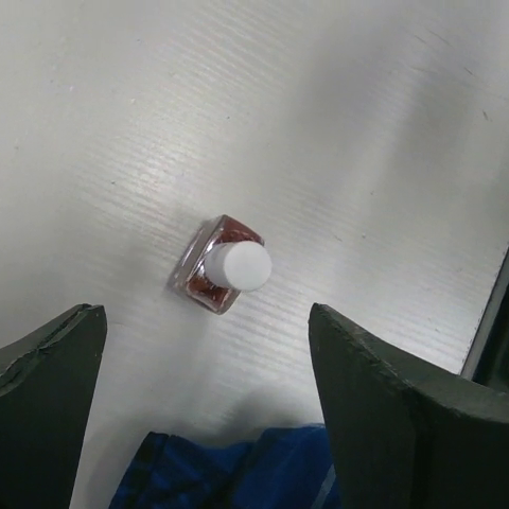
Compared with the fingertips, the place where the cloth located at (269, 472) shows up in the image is lower.
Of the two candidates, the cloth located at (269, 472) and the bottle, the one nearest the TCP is the bottle.
